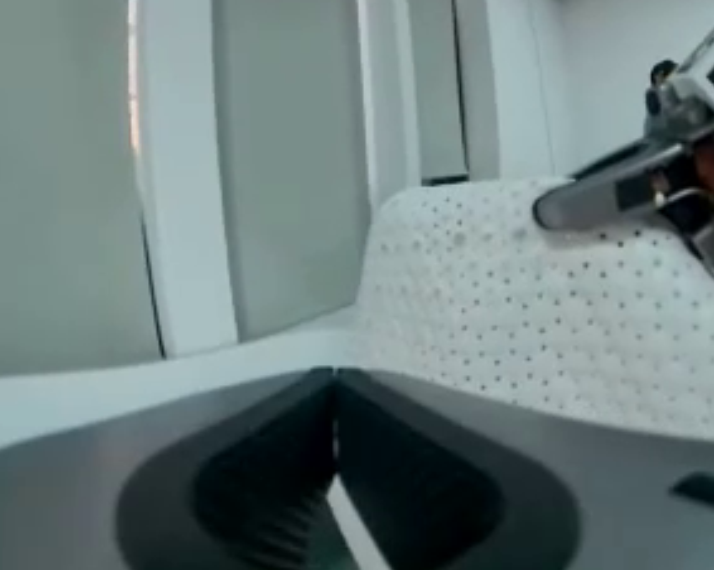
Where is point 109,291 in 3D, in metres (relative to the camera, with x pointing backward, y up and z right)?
(-1.038, -0.050, -0.739)

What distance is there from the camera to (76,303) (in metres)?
0.978

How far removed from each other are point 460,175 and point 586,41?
177.5cm

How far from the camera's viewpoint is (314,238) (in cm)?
151.6

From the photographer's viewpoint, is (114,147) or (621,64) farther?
(621,64)

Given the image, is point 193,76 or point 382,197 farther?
point 382,197

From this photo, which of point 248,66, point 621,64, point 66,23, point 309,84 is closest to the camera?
point 66,23

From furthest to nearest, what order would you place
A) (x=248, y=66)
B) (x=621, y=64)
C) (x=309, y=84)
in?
(x=621, y=64) → (x=309, y=84) → (x=248, y=66)

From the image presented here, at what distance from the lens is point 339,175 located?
5.008 feet

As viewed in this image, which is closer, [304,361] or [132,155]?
[132,155]

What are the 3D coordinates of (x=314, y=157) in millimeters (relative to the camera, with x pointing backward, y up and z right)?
(-1427, 498, -170)

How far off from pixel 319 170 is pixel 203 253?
1.985 ft

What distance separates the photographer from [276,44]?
1.192 metres

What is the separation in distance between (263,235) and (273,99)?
51.0 cm

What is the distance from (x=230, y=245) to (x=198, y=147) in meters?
0.385

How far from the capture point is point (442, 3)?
1.731 metres

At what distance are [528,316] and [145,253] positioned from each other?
1131mm

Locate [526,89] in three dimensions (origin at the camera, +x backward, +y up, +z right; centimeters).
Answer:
(-206.1, 117.8, 109.1)

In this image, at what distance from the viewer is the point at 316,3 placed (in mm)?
1250

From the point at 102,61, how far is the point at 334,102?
35.18 inches

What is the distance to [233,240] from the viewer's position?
128.4 centimetres

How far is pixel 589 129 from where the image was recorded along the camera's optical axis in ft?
8.558

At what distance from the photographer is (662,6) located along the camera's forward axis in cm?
186.8
